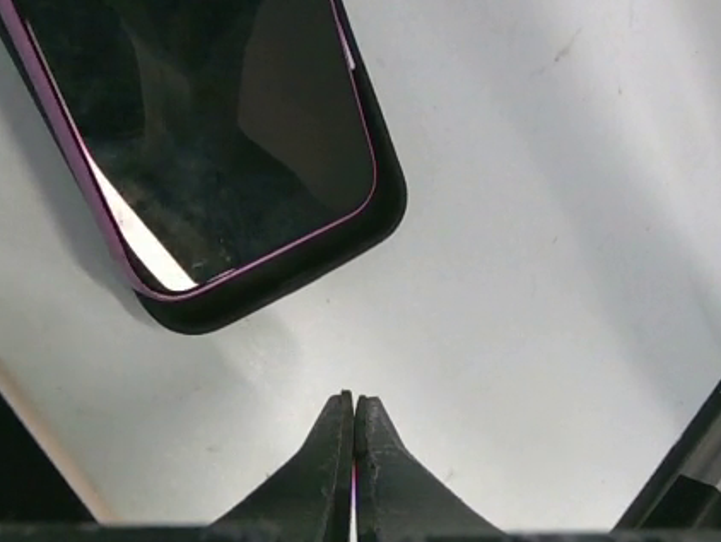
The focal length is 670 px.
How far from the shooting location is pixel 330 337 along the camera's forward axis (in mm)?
191

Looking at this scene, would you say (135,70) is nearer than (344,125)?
Yes

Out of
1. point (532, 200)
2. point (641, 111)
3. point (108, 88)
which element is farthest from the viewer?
point (641, 111)

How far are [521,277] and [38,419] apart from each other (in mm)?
152

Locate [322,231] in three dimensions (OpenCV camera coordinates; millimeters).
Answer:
(-10, -10, 171)

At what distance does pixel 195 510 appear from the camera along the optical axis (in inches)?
6.90

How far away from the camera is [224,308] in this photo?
16.3cm

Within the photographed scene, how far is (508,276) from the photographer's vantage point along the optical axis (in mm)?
222

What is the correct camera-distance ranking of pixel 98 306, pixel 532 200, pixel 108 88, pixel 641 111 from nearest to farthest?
pixel 108 88, pixel 98 306, pixel 532 200, pixel 641 111

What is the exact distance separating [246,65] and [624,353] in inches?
7.07

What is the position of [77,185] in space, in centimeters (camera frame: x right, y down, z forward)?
(-6.5, -1.9, 15.5)

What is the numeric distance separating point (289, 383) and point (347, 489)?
3.76 inches

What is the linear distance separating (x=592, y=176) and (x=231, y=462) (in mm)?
155

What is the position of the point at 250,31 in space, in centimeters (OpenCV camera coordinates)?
(-2.5, -5.4, 15.5)

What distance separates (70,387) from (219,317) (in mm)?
39

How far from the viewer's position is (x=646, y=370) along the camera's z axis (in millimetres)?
263

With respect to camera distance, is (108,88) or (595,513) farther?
(595,513)

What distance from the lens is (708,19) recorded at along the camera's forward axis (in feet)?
0.846

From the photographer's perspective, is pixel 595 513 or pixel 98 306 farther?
pixel 595 513

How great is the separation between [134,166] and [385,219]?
6.7 cm

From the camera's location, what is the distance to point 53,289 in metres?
0.154

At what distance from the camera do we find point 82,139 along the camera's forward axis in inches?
5.41

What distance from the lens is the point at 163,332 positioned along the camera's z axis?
0.168 m
